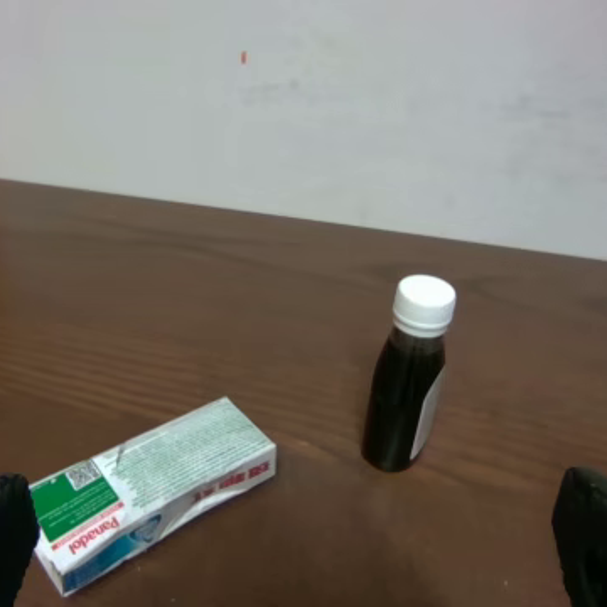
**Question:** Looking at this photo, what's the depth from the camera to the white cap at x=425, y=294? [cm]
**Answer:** around 27.1 cm

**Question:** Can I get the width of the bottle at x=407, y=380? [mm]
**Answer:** around 35 mm

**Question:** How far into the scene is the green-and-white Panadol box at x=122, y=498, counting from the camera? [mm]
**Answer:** around 256 mm

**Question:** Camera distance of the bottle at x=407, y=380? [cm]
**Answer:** around 28.7 cm

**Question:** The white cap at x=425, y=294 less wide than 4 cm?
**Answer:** yes

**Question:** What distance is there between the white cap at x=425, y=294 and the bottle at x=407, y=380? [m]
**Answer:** around 0.048 m

